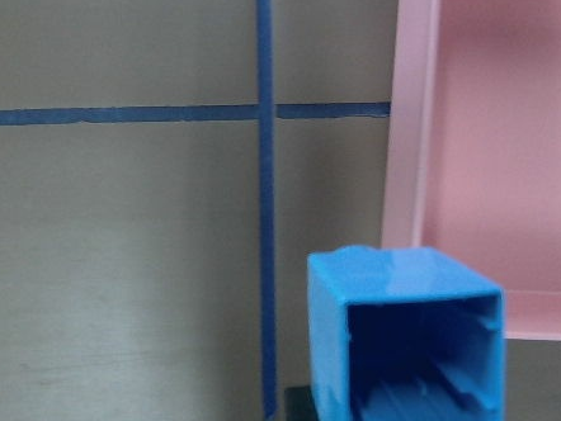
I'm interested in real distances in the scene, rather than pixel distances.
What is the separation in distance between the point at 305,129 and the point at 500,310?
0.938 feet

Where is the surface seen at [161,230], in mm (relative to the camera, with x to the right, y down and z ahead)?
(-80, 13, 398)

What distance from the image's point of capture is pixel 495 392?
0.437 ft

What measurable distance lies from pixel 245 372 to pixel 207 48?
0.222 m

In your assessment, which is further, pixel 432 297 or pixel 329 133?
pixel 329 133

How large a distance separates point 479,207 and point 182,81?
0.222 meters

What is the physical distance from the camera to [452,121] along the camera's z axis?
407 millimetres

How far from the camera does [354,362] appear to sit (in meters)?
0.170

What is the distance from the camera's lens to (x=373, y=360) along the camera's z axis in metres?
0.169

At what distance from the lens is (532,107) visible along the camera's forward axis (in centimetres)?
41.1

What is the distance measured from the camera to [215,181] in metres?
0.400

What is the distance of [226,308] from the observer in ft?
1.319

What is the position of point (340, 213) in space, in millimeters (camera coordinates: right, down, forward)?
(42, 2, 406)

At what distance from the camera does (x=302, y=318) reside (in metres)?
0.406

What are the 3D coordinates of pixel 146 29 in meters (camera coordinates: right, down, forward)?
(-0.089, -0.121, 0.394)

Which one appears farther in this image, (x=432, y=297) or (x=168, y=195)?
(x=168, y=195)

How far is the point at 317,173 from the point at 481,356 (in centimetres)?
27.3

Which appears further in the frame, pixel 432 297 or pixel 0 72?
pixel 0 72

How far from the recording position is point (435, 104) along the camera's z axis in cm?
40.5

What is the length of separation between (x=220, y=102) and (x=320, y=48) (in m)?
0.078

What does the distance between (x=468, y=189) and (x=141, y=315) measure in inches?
9.48
